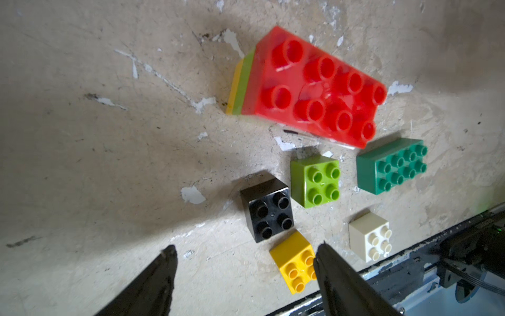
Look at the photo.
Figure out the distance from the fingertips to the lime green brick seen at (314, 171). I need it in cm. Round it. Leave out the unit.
7

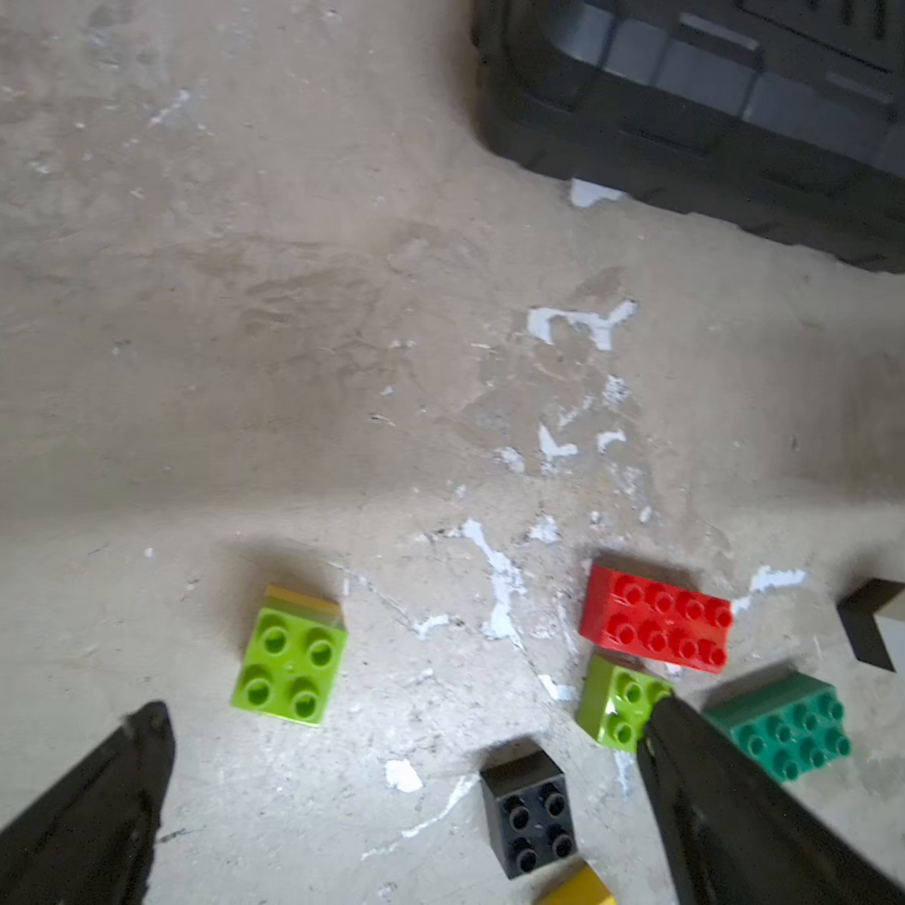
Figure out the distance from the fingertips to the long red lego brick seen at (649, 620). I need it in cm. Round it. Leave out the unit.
17

